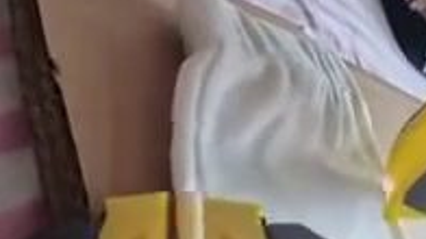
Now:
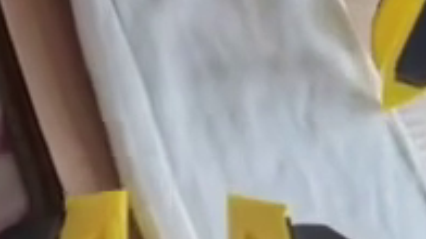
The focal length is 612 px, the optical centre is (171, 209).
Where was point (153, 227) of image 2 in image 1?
out of view
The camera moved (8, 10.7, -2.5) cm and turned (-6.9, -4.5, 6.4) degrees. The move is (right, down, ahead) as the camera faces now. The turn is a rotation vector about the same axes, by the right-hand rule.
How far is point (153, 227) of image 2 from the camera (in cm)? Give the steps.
Match in image 1: out of view, so can't triangulate
Depth by eye ≈ 27.3 cm
